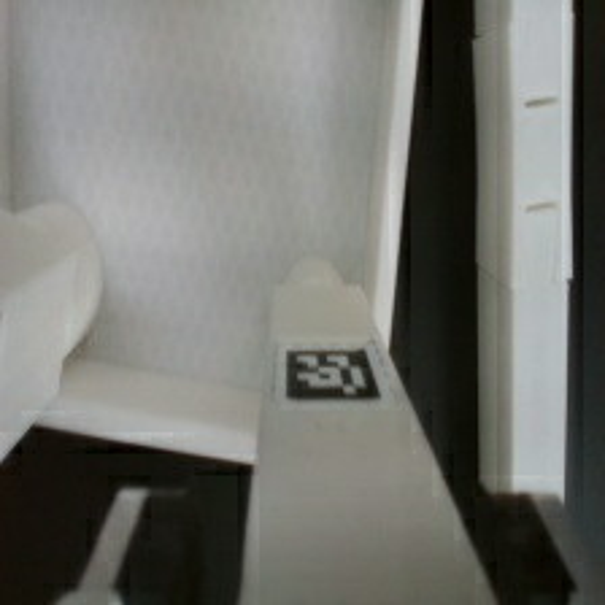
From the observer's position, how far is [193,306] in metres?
0.181

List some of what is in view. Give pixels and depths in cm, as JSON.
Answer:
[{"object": "tabletop floor", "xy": [217, 163], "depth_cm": 17.4}]

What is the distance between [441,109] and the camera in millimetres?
175

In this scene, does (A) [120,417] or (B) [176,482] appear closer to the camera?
(A) [120,417]

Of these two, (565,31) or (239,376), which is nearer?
(565,31)

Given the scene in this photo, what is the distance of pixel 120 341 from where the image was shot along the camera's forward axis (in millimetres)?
181

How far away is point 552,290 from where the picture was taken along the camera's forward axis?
154 mm

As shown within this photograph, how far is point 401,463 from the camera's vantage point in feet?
0.250

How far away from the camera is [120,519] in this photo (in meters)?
0.079

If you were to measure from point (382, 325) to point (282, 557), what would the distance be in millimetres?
102

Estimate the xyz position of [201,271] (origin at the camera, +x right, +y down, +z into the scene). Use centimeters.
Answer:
(-4.4, -0.6, 17.9)

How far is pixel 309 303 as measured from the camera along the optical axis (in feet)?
0.451

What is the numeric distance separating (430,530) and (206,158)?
134 mm

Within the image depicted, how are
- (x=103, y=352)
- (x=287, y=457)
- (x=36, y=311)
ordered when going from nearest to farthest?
1. (x=287, y=457)
2. (x=36, y=311)
3. (x=103, y=352)

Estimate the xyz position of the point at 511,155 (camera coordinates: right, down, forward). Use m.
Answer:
(0.072, -0.028, 0.150)

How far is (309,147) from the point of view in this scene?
17.4cm

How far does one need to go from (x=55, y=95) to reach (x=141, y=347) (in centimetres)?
6.5

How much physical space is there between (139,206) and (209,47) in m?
0.046
